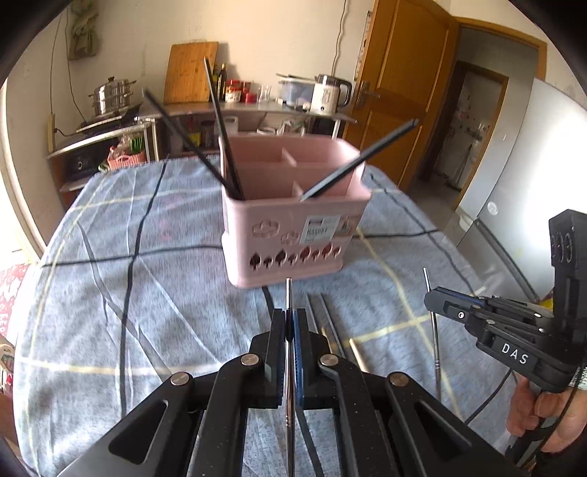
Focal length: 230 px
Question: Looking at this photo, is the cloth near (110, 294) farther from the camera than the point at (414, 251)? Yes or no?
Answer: no

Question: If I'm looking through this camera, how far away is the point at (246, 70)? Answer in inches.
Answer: Somewhere near 42.4 in.

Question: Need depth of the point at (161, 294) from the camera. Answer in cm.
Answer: Looks like 21.7 cm.

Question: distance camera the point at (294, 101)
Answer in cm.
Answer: Depth: 115.2 cm.

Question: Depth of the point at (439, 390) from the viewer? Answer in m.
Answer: I'd estimate 0.180 m.

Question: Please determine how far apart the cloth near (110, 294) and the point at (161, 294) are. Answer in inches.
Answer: My estimate is 2.8 in.

